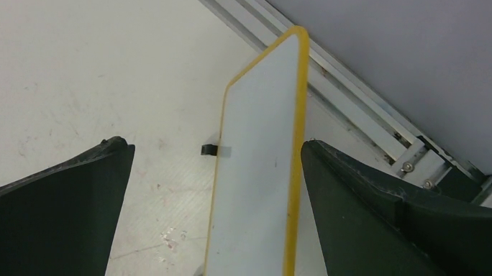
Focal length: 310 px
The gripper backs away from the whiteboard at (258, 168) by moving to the left.
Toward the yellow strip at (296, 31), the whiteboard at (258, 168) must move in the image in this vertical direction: up.
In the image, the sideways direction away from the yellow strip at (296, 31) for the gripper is left.
